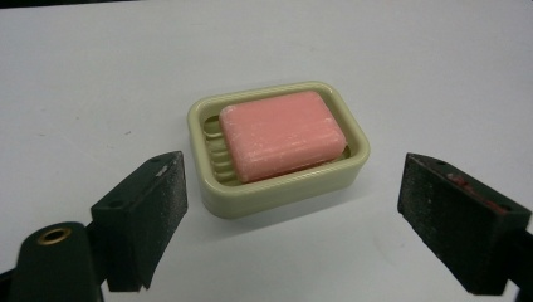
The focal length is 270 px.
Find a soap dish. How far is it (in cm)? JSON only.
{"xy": [234, 199], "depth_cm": 16.8}
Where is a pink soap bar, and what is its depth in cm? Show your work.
Position in the image: (283, 135)
Opposite edges: (229, 147), (333, 119)
Span in the image = √((333 − 229)² + (147 − 119)²) = 108 px
Physical span ≈ 7.4 cm
Distance from the camera = focal length × physical span / span in the image = 270 × 7.4 / 108 = 18.5 cm
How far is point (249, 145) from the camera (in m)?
0.171
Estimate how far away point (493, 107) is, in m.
0.292
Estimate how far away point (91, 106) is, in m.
0.226
